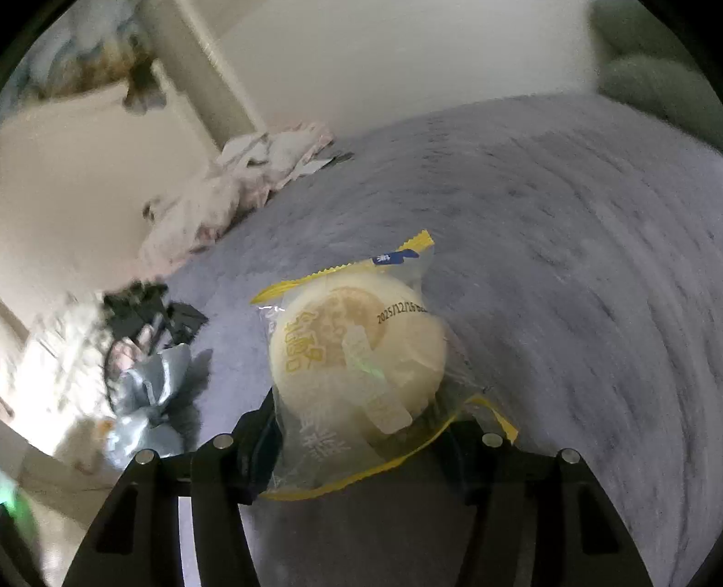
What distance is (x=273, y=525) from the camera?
8.1cm

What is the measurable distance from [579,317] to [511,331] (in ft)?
0.107

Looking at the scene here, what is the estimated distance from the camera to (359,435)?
0.082 meters

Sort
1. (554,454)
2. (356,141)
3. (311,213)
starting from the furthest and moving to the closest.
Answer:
1. (356,141)
2. (311,213)
3. (554,454)

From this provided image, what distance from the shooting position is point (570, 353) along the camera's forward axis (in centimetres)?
8.6

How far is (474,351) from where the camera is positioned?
108 mm

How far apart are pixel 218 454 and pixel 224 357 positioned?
11.8cm

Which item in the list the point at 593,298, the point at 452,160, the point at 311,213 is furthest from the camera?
the point at 311,213

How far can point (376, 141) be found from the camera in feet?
1.794

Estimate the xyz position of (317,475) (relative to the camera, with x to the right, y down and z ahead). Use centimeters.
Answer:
(-1.5, 6.0, 8.0)

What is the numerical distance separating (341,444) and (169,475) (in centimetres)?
5.7

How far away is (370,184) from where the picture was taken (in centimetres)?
32.6

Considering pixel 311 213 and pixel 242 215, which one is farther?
pixel 242 215

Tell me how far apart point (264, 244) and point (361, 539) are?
307 mm

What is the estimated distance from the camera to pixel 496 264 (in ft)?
0.455

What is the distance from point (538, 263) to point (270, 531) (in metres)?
0.176

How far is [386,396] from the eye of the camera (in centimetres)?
8.4

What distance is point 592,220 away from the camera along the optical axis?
130mm

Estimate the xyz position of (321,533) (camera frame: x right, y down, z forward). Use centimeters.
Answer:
(-1.4, 8.6, 7.5)

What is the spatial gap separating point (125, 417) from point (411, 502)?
0.510 feet

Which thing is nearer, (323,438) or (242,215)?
(323,438)

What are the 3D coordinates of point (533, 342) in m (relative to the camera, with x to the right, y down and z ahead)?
(0.069, 0.019, 0.097)
